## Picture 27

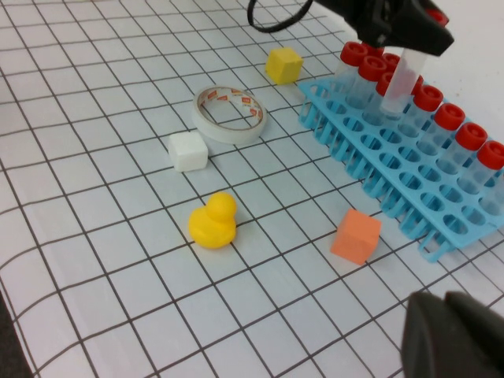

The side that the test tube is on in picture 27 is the right.
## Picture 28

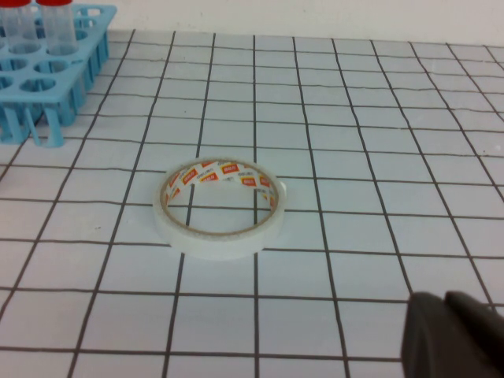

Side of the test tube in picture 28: left.
